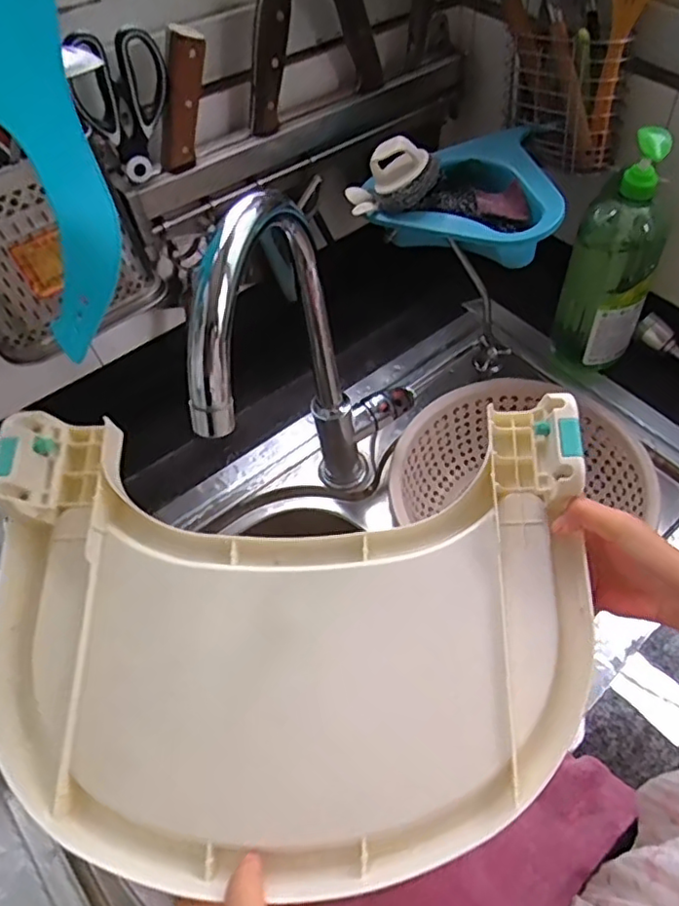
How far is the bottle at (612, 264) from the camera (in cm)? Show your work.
Edges: (658, 126), (576, 368)
Actual size ≈ 29.7 cm
Size in pixels = sqrt((658 - 576)^2 + (368 - 126)^2) = 256 px
Focal length ≈ 610 px
Distance = focal length * actual size / size in pixels = 610 * 29.7 / 256 = 70.8 cm
